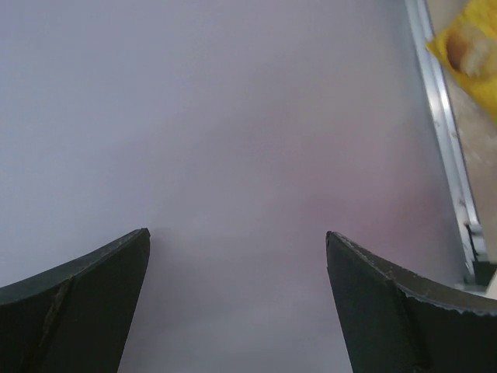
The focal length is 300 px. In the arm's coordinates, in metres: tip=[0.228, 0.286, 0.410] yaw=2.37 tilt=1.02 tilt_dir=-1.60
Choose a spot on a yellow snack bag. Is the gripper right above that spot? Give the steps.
Yellow snack bag: at (464, 47)
Where the gripper would land: (455, 176)
Gap right in the image ≈ 0.006 m
Gap up in the image ≈ 0.158 m
Image right, in the arm's axes = (cos(yaw), sin(yaw)) = (cos(2.37), sin(2.37)) = (-0.717, 0.697)
Image up, in the arm's axes = (-sin(yaw), cos(yaw)) = (-0.697, -0.717)
Move = gap right * image right + gap up * image up = 0.006 * (-0.717, 0.697) + 0.158 * (-0.697, -0.717) = (-0.114, -0.109) m
New position = tip + move = (0.228, 0.286) + (-0.114, -0.109) = (0.114, 0.177) m
Length of the move = sqrt((-0.114)^2 + (-0.109)^2) = 0.158 m
Lined up (within 0.02 m)? 0.158 >= 0.02, so no
